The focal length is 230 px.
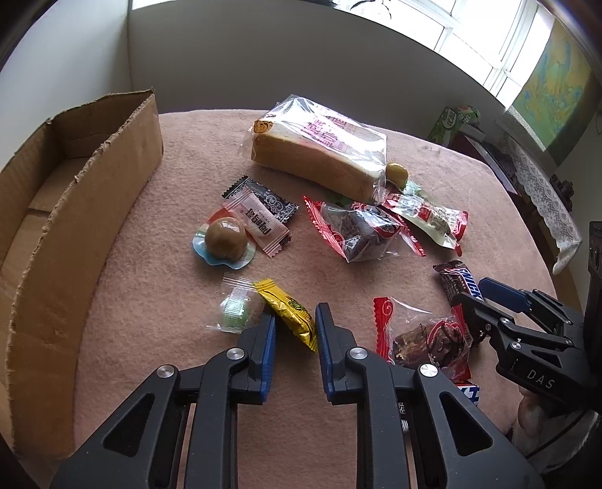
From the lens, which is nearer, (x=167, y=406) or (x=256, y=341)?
(x=167, y=406)

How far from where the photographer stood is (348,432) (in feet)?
0.311

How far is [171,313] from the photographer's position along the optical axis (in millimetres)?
111

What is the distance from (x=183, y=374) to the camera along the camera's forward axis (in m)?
0.066

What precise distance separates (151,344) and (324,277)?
0.366 feet

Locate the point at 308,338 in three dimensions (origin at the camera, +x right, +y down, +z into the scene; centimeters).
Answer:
(0.5, 4.2, 10.5)

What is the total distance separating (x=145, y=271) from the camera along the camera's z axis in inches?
4.70

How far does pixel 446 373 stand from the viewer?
98mm

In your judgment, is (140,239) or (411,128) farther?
(411,128)

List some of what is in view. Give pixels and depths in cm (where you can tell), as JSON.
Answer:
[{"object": "green sweet", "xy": [235, 310], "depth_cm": 11.2}, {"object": "small yellow foil candy packet", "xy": [290, 314], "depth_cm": 10.7}, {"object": "open brown cardboard box", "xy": [94, 211]}]

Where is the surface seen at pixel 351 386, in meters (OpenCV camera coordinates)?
(0.018, 0.046, 0.066)

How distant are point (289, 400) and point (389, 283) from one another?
101 millimetres

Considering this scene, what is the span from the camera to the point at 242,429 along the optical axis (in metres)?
0.087

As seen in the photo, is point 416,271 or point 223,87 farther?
point 223,87

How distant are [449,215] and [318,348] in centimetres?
20.1

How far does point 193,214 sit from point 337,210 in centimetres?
9.8

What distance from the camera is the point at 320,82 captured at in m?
0.567

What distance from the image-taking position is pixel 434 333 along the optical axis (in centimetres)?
10.3
